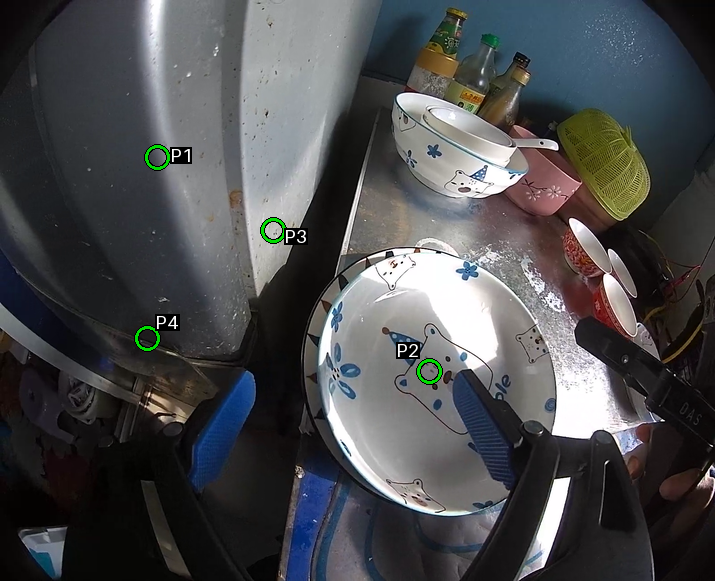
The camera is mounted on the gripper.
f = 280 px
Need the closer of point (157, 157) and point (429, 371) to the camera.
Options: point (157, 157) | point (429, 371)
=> point (157, 157)
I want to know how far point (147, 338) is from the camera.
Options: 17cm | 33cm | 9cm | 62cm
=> 17cm
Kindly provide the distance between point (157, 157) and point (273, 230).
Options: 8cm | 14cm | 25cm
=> 14cm
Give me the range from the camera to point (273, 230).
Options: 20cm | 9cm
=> 20cm
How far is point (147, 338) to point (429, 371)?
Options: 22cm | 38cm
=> 22cm
